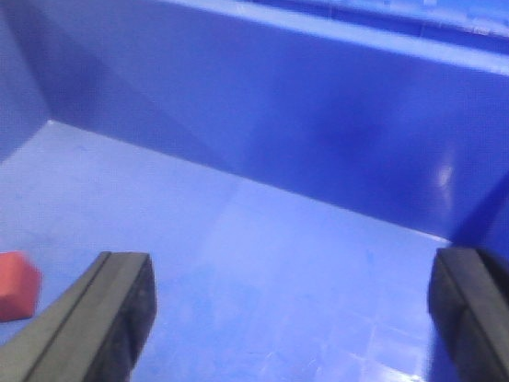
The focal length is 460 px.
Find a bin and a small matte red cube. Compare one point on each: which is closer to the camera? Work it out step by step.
Bin: at (291, 159), depth ≈ 40.1 cm
Small matte red cube: at (19, 276), depth ≈ 33.0 cm
Comparison: 33.0 < 40.1
Closer to the camera: small matte red cube
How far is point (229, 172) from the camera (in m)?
0.445
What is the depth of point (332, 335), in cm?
34.3
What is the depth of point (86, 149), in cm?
46.8
